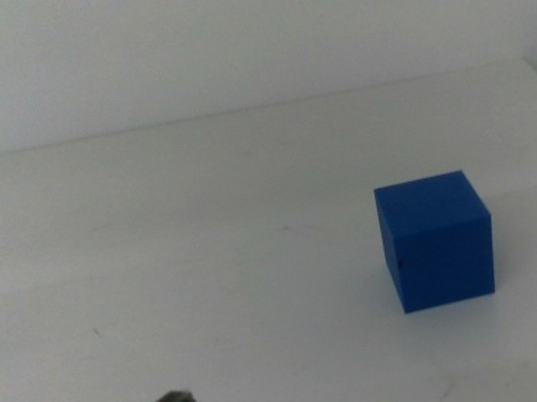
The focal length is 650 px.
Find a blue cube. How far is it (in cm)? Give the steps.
Position in the image: (434, 216)
Opposite edges: (425, 179), (451, 301)
Apparent size = √((451 - 425)² + (301 - 179)²) = 125 px
Real size ≈ 6.8 cm
Distance from the camera = focal length · real size / apparent size = 650 · 6.8 / 125 = 35.4 cm
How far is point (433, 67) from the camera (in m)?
0.62
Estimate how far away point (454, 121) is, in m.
0.54
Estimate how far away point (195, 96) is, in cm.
61.5
